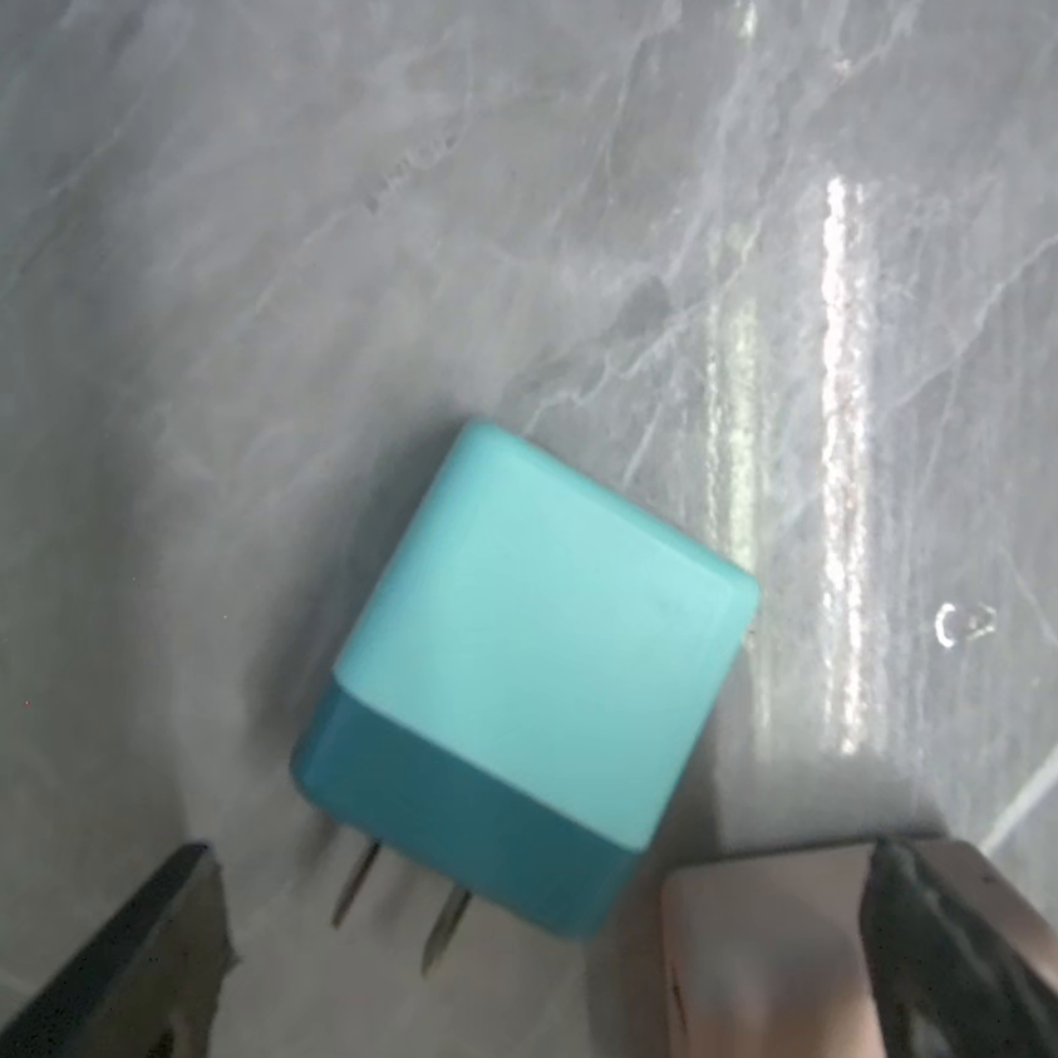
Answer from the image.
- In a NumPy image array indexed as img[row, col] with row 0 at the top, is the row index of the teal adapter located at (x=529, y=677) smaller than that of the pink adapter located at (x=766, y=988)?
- Yes.
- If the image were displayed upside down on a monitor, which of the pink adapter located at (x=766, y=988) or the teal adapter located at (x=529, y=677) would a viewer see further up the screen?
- The pink adapter.
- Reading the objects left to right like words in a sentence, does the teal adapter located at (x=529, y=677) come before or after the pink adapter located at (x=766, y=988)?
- Before.
